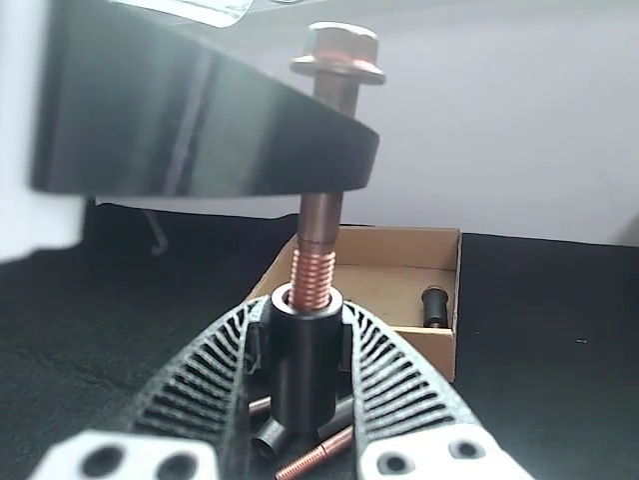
Looking at this photo, is point (x=469, y=43) farther from the camera than the black sleeve at (x=305, y=349)? True or false?
=> true
what is distance of point (x=318, y=418) to the camera
(Unit: m) Round it. Digits only.
=> 0.13
distance from camera to point (x=83, y=177) (m)? Round it. Digits only.
=> 0.06
From where this photo was taken, how far away is point (x=579, y=213) (m)? Round it. Digits only.
=> 0.44
Give me the depth of point (x=278, y=234). (Unit: m) Round it. Digits only.
=> 0.55
